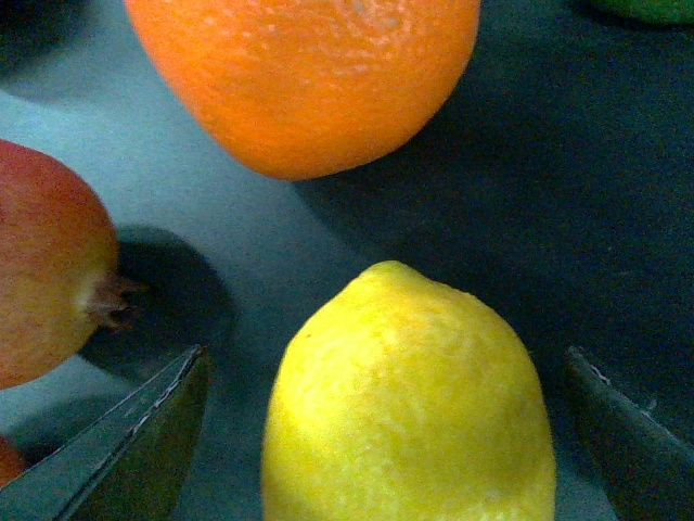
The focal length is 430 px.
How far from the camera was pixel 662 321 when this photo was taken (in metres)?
0.111

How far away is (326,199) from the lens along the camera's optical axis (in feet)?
0.451

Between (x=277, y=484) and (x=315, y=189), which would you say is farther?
(x=315, y=189)

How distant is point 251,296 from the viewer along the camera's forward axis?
0.447ft

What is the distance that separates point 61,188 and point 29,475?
7.5 cm

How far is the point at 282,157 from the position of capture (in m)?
0.098

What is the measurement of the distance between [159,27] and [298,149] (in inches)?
1.36

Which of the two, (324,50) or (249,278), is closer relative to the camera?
(324,50)

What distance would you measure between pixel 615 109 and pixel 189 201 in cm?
13.8

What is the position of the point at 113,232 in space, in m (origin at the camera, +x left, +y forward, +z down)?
(0.070, 0.129, -0.010)

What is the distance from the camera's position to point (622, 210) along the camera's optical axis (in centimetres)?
12.1

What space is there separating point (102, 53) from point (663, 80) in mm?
196

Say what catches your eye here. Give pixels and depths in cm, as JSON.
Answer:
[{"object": "lemon", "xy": [407, 403], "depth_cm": 7.0}, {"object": "reddish fruit", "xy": [43, 272], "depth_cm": 10.2}]

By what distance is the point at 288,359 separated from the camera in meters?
0.085

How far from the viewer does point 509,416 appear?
0.237 ft

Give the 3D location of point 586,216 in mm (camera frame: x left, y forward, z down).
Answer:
(-69, 123, -14)

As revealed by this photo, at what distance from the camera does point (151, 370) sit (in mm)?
137

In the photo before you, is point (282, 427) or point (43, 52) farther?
point (43, 52)
